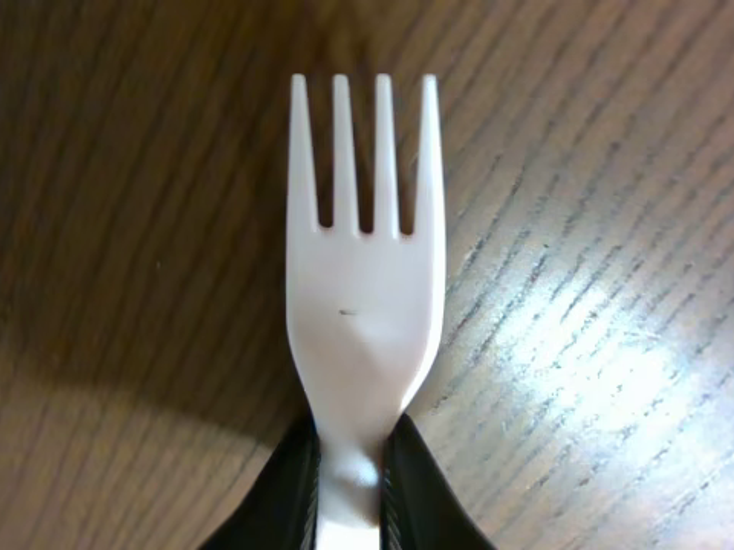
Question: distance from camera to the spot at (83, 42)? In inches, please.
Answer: 2.6 inches.

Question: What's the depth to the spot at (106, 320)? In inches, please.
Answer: 3.3 inches.

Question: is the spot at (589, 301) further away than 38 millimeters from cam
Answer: Yes.

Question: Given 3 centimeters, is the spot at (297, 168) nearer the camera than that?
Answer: No.

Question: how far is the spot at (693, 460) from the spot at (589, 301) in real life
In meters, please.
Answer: 0.044 meters.

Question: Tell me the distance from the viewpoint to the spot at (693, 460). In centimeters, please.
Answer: 10.0 centimeters.

